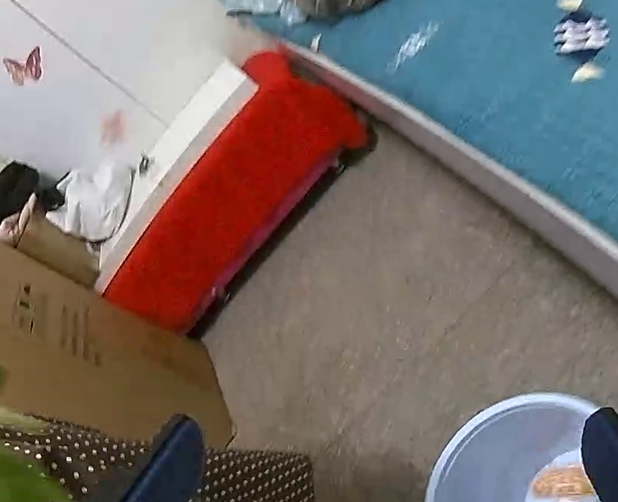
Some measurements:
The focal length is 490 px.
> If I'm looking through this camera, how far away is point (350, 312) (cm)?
I'd estimate 109.3 cm.
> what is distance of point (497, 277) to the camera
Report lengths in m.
Roughly 0.870 m from the viewpoint.
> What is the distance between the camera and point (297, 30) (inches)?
Depth: 39.2 in.
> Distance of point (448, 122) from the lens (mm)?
It's 537 mm away.
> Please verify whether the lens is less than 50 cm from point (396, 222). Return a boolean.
false
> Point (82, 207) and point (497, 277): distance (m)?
It's about 1.068 m.
